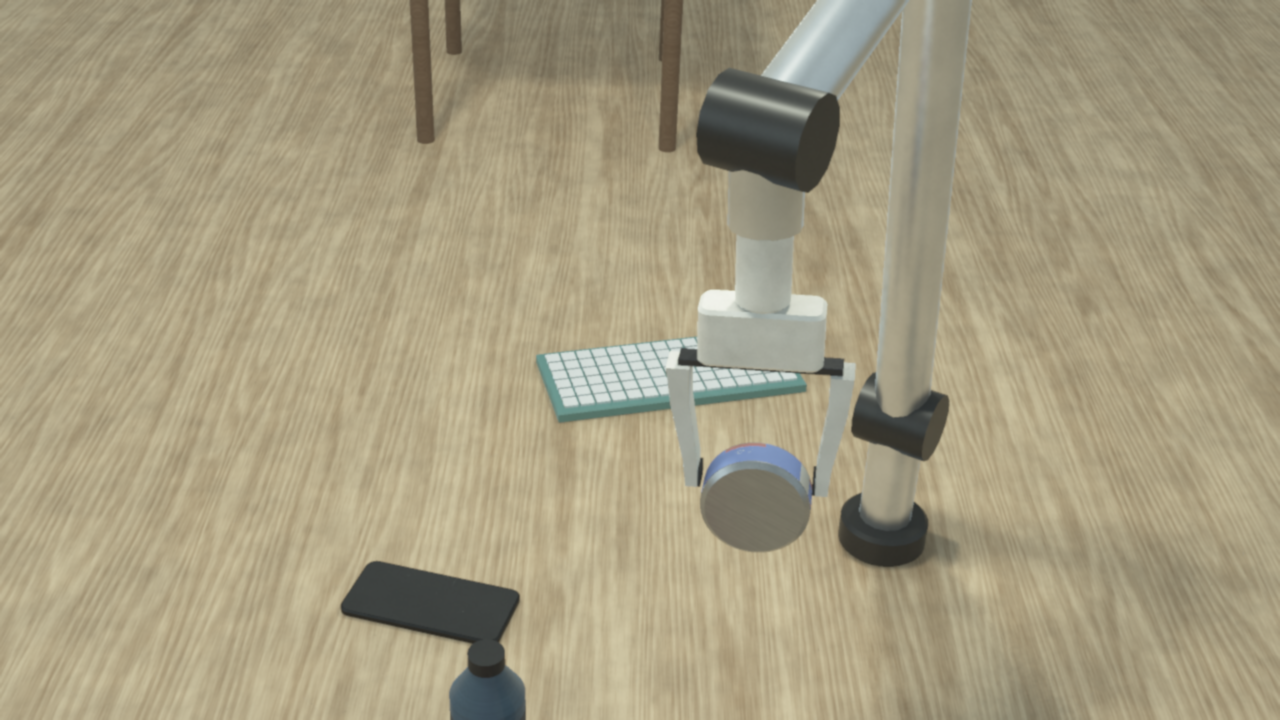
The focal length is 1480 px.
In camera coordinates, the phone @ (430, 603) has a depth of 1.4 m.
Looking at the keyboard @ (644, 380) and the bottle @ (487, 687), the camera sits closer to the bottle.
The can @ (756, 497) sits 1.1 m from the camera.
The nearer to the camera, of the spot at pixel (402, 70) and the spot at pixel (479, 650), is the spot at pixel (479, 650).
The direct distance between the phone @ (430, 603) and the spot at pixel (626, 239) works out to 0.8 m.
The distance from the camera to the spot at pixel (626, 239) is 2.1 m.
From the lens, the spot at pixel (898, 233) is about 1.3 m away.
Of the spot at pixel (340, 605) and the spot at pixel (747, 505), the one nearer the lens is the spot at pixel (747, 505).
